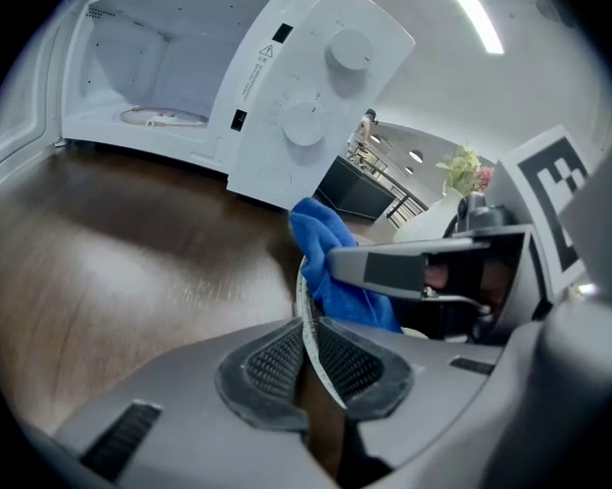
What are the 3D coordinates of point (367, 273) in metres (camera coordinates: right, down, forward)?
(0.039, 0.019, 0.092)

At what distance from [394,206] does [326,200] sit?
2.976 m

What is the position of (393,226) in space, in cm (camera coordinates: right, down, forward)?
(32.7, -6.6, 51.8)

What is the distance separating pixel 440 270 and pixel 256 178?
6.88 inches

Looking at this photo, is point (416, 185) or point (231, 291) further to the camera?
point (416, 185)

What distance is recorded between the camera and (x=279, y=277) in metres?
0.139

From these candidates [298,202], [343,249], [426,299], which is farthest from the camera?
[298,202]

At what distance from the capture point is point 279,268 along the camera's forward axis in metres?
0.146

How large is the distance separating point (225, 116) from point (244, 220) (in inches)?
4.75

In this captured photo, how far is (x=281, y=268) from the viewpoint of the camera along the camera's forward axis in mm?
147

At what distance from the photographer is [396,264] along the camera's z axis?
7.7cm

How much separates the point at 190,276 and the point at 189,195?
4.07 inches

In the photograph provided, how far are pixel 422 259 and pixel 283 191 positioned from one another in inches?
5.95

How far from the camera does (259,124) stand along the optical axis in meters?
0.114

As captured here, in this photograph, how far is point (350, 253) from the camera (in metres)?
0.105

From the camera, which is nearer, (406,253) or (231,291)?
(406,253)

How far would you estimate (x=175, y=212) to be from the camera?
122mm

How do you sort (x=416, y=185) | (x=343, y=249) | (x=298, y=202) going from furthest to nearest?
(x=416, y=185) → (x=298, y=202) → (x=343, y=249)

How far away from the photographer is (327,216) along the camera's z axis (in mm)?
160

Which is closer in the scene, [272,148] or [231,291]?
[231,291]

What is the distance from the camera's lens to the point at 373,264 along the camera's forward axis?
0.089 meters

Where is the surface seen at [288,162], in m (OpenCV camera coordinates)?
(-0.018, -0.085, 0.146)

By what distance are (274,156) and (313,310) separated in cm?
15.4
